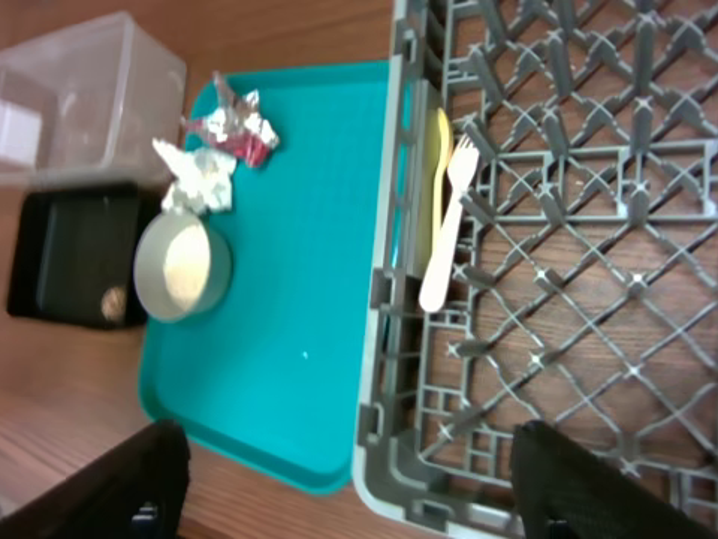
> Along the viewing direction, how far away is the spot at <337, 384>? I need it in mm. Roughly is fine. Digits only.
461
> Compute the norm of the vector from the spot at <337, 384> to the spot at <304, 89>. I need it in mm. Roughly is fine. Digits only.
314
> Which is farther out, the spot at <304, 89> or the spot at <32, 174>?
spot at <32, 174>
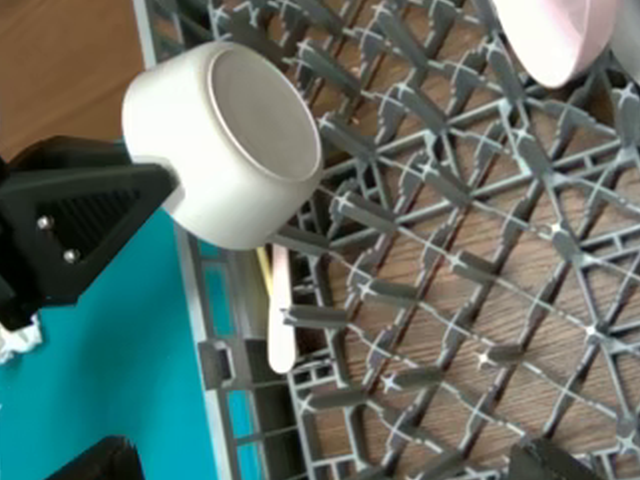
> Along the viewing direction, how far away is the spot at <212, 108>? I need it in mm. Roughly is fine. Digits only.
319
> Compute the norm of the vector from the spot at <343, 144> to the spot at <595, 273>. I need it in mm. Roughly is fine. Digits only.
172
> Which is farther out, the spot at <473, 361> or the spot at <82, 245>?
spot at <473, 361>
